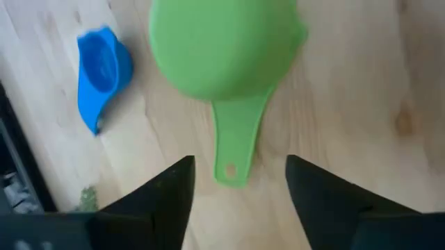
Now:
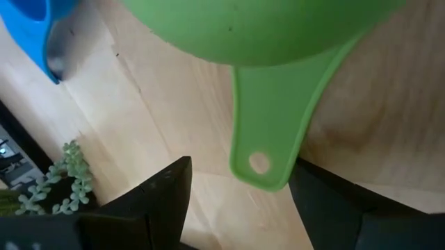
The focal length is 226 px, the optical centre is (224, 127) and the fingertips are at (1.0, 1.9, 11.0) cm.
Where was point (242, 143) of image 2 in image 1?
[220, 160]
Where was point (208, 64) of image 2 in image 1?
[201, 113]
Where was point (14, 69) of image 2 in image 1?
[62, 131]
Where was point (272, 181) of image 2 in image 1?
[238, 181]
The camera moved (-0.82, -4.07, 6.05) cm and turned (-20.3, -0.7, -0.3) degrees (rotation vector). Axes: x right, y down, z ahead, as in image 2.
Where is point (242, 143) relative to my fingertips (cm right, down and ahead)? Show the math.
In image 1: (220, 160)
Lens distortion: small
With the camera's turn undone = (220, 160) rotated by (20.3, 0.7, 0.3) degrees = (223, 79)
Shift in y = 79 - 143 = -64 px
Pixels from centre = 79 - 127 = -48 px
Depth = (focal length * move down - pixels from centre * move ahead) / shift = (226 * (-4.07) - (-48) * 6.05) / (-64) = (-919.82 - (-290.4)) / (-64) = -629.42 / (-64) = 9.8 cm
Right of the camera = (x - centre x) * depth / focal length = (242 - 224) * 9.8 / 226 = 0.8 cm
Down from the camera = (y - centre y) * depth / focal length = (143 - 127) * 9.8 / 226 = 0.7 cm
From the fingertips = (right, down, depth) - fingertips = (0.8, 0.7, 9.8) - (1.0, 1.9, 11.0) = (-0.2, -1.2, -1.2) cm
Would closing now pinch that exact spot? maybe
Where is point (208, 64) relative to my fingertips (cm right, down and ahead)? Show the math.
In image 1: (201, 113)
Lens distortion: small
With the camera's turn undone = (201, 113) rotated by (20.3, 0.7, 0.3) degrees = (202, 27)
Shift in y = 27 - 64 = -37 px
Pixels from centre = 27 - 127 = -100 px
Depth = (focal length * move down - pixels from centre * move ahead) / shift = (226 * (-4.07) - (-100) * 6.05) / (-37) = (-919.82 - (-605)) / (-37) = -314.82 / (-37) = 8.5 cm
Right of the camera = (x - centre x) * depth / focal length = (208 - 224) * 8.5 / 226 = -0.6 cm
Down from the camera = (y - centre y) * depth / focal length = (64 - 127) * 8.5 / 226 = -2.4 cm
From the fingertips = (right, down, depth) - fingertips = (-0.6, -2.4, 8.5) - (1.0, 1.9, 11.0) = (-1.6, -4.3, -2.5) cm
Would closing now pinch that exact spot? no
